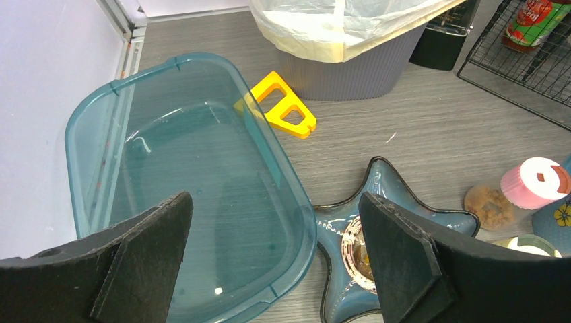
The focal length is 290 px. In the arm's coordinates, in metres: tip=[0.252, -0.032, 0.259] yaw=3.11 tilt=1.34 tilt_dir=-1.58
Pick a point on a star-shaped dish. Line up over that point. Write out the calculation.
Star-shaped dish: pixel (349, 301)
Where the gripper would land: (294, 255)
Gap right in the picture ~ 0.060 m
Gap up in the picture ~ -0.043 m
Picture right, in the arm's axes = (cos(yaw), sin(yaw)) = (cos(3.11), sin(3.11)) = (-1.000, 0.032)
Picture up, in the arm's axes = (-sin(yaw), cos(yaw)) = (-0.032, -1.000)
Move = gap right * picture right + gap up * picture up = 0.060 * (-1.000, 0.032) + (-0.043) * (-0.032, -1.000) = (-0.059, 0.045) m
New position = tip + move = (0.252, -0.032) + (-0.059, 0.045) = (0.193, 0.013) m
Length of the move = sqrt((-0.059)**2 + 0.045**2) = 0.074 m
Lined up before moving (within 0.02 m)? 0.074 >= 0.02, so no
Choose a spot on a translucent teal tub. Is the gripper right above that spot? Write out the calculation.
Translucent teal tub: pixel (169, 134)
Where the gripper would land: (294, 255)
Gap right in the picture ~ -0.205 m
Gap up in the picture ~ 0.206 m
Picture right, in the arm's axes = (cos(yaw), sin(yaw)) = (cos(3.11), sin(3.11)) = (-1.000, 0.032)
Picture up, in the arm's axes = (-sin(yaw), cos(yaw)) = (-0.032, -1.000)
Move = gap right * picture right + gap up * picture up = -0.205 * (-1.000, 0.032) + 0.206 * (-0.032, -1.000) = (0.198, -0.213) m
New position = tip + move = (0.252, -0.032) + (0.198, -0.213) = (0.450, -0.245) m
Length of the move = sqrt(0.198**2 + (-0.213)**2) = 0.291 m
Lined up (within 0.02 m)? 0.291 >= 0.02, so no
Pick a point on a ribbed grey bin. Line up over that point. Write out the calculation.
Ribbed grey bin: pixel (359, 79)
Where the gripper would land: (294, 255)
Gap right in the picture ~ 0.100 m
Gap up in the picture ~ 0.252 m
Picture right, in the arm's axes = (cos(yaw), sin(yaw)) = (cos(3.11), sin(3.11)) = (-1.000, 0.032)
Picture up, in the arm's axes = (-sin(yaw), cos(yaw)) = (-0.032, -1.000)
Move = gap right * picture right + gap up * picture up = 0.100 * (-1.000, 0.032) + 0.252 * (-0.032, -1.000) = (-0.108, -0.249) m
New position = tip + move = (0.252, -0.032) + (-0.108, -0.249) = (0.144, -0.281) m
Length of the move = sqrt((-0.108)**2 + (-0.249)**2) = 0.271 m
Lined up before moving (within 0.02 m)? 0.271 >= 0.02, so no
